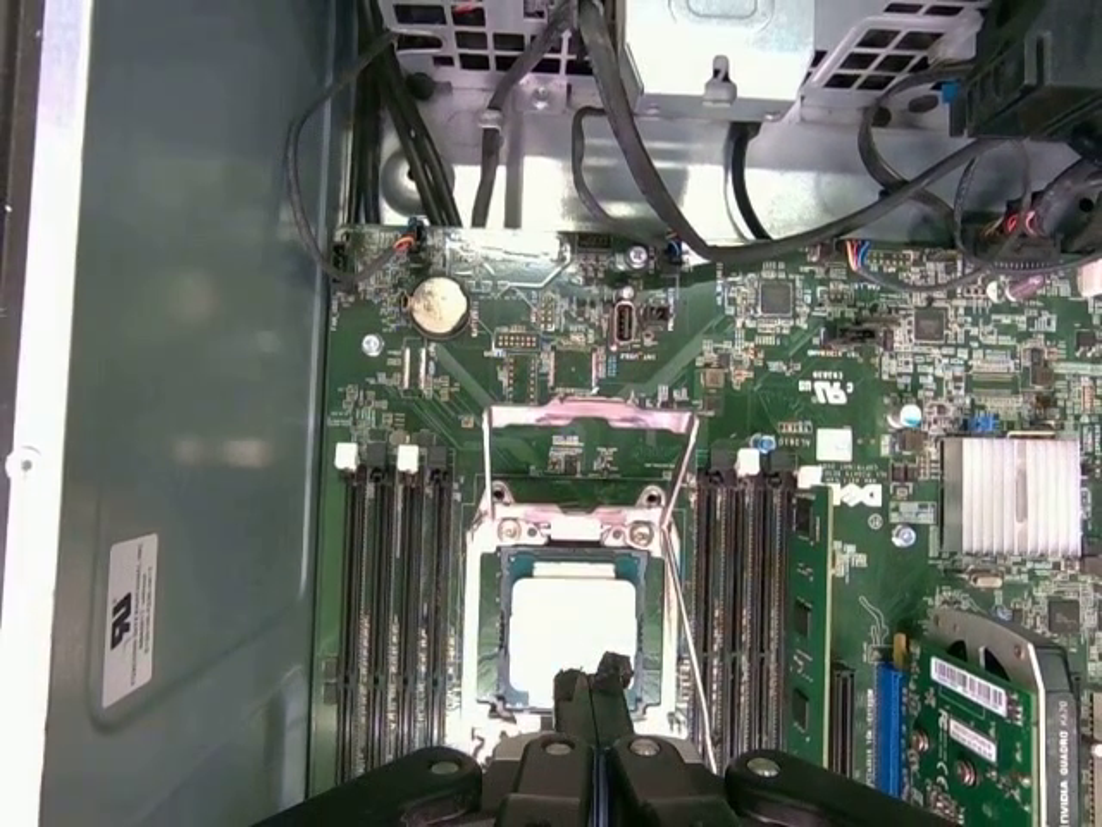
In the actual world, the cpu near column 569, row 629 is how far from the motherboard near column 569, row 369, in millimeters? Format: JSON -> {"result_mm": 92}
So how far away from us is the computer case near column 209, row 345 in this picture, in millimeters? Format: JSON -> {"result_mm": 162}
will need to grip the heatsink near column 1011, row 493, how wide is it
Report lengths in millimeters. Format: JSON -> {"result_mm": 48}
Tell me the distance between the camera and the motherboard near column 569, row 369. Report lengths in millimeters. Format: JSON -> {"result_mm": 249}
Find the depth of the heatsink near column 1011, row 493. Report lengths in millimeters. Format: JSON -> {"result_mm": 243}
